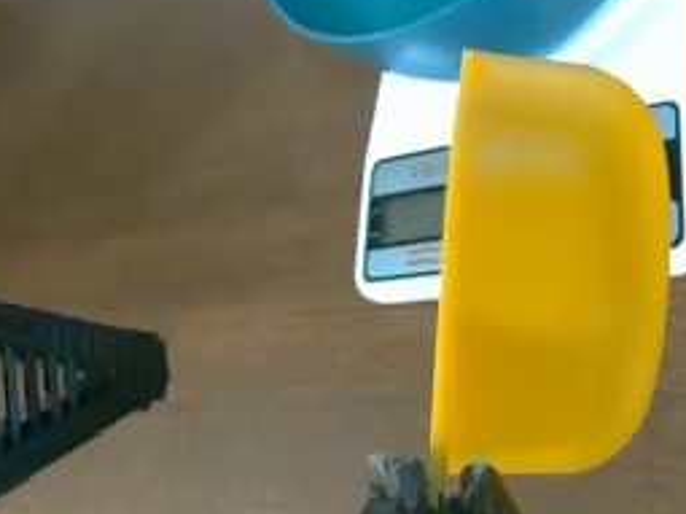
Q1. Of the two, the yellow plastic scoop and the scale at column 641, row 36, which is closest to the camera?
A1. yellow plastic scoop

Q2. What is the maximum extent of the yellow plastic scoop? (Unit: mm) Roughly is fine. Leave out the unit.
A2. 51

Q3. What distance is there between the yellow plastic scoop at column 552, row 308 and the scale at column 641, row 36? (Unit: mm) Roughly is fine. Leave out the unit.
A3. 253

